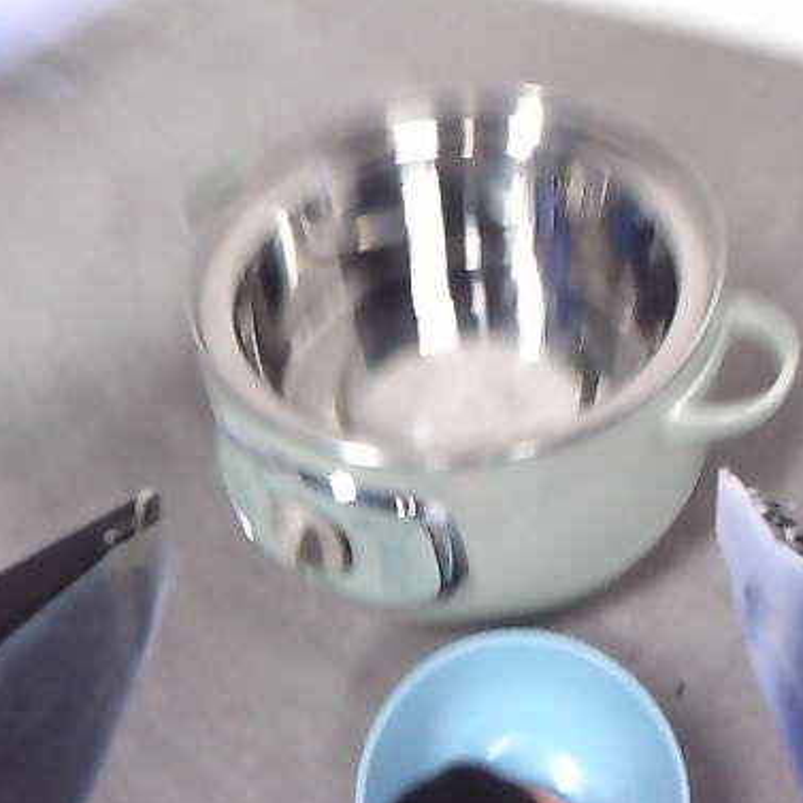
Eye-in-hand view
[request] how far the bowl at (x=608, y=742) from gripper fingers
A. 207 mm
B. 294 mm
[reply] B. 294 mm
